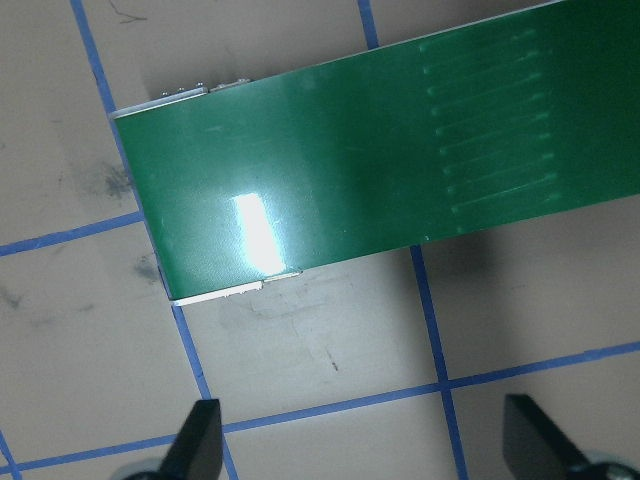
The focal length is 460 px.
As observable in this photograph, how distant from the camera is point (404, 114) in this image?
34.8 centimetres

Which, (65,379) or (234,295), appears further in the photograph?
(65,379)

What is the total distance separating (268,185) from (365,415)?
26.5cm

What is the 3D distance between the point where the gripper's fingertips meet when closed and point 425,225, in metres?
0.223

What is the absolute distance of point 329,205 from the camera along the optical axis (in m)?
0.363

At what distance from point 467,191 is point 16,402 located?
19.97 inches

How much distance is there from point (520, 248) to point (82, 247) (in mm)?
420

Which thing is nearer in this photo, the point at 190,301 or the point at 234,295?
the point at 190,301

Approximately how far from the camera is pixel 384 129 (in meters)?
0.350

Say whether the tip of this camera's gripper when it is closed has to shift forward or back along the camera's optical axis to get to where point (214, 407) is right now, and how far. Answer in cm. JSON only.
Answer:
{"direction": "back", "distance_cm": 1.9}

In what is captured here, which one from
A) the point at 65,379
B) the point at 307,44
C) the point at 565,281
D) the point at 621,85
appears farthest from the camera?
the point at 65,379

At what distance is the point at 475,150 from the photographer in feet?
1.150

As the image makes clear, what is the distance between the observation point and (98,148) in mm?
430

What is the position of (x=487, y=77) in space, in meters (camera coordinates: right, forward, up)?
(0.120, 0.341, 0.119)

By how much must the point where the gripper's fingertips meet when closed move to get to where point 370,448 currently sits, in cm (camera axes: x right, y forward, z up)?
(3.6, 32.4, -16.1)

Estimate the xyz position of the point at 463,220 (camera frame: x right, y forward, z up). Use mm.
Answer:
(108, 359, 15)

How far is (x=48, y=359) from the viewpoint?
1.574 ft

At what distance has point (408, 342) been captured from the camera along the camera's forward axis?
1.498 ft

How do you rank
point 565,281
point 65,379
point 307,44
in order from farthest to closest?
point 65,379 > point 565,281 > point 307,44

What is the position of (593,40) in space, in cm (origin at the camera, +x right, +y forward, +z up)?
(19.4, 33.2, 14.3)

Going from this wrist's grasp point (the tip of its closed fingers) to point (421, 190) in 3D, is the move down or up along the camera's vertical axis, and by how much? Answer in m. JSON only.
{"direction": "up", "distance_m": 0.096}

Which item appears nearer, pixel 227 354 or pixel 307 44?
pixel 307 44

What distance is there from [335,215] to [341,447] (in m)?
0.267

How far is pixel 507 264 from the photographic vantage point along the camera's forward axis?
435 mm

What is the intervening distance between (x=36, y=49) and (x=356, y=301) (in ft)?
1.222

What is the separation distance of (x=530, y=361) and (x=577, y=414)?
7.8 centimetres

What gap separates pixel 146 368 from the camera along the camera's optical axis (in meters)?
0.477
